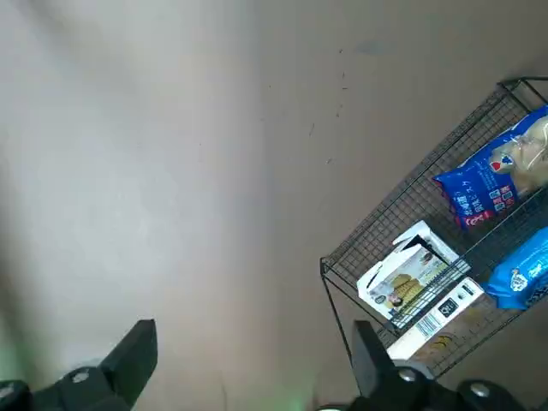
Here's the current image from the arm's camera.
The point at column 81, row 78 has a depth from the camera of 57 centimetres.
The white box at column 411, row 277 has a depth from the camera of 52 centimetres.
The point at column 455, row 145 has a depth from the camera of 52 centimetres.
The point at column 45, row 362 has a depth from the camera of 74 centimetres.
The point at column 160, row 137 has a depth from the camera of 58 centimetres.
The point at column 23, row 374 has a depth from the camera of 75 centimetres.
